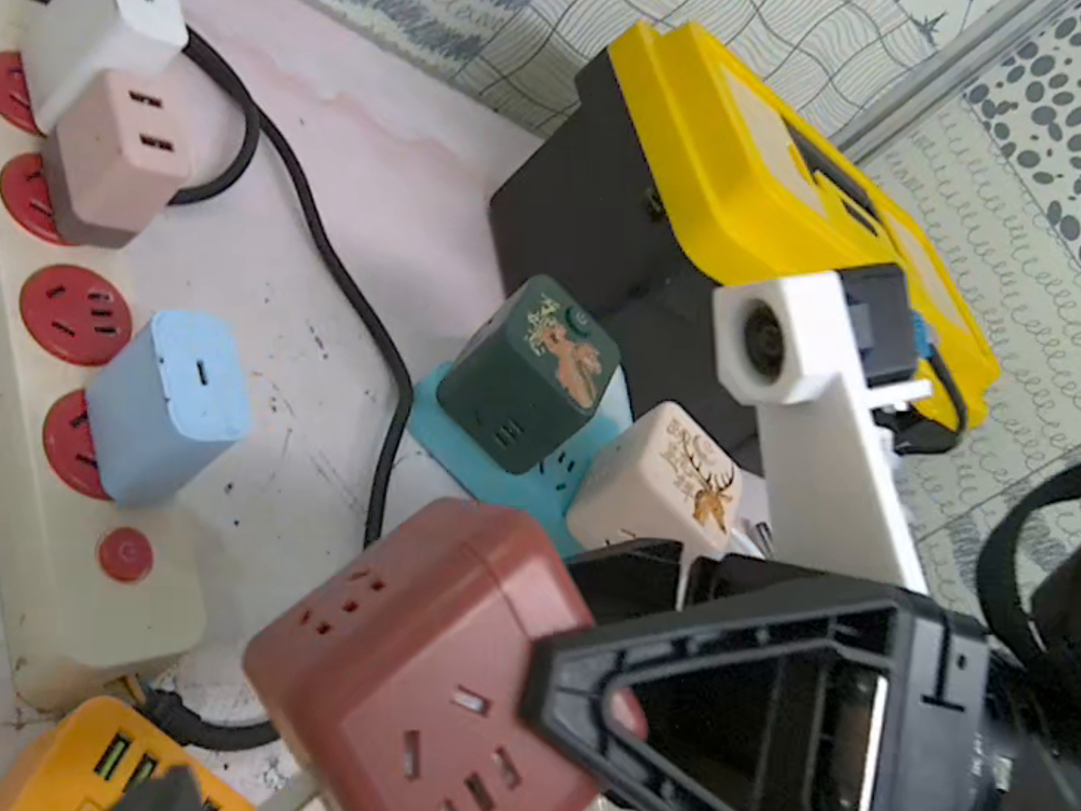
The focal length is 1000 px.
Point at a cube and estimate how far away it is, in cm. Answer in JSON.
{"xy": [166, 398], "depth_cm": 29.2}
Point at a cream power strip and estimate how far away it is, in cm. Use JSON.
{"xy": [96, 571], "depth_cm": 29.6}
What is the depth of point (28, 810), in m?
0.248
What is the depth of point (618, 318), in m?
0.552
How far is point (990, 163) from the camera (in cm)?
91.3
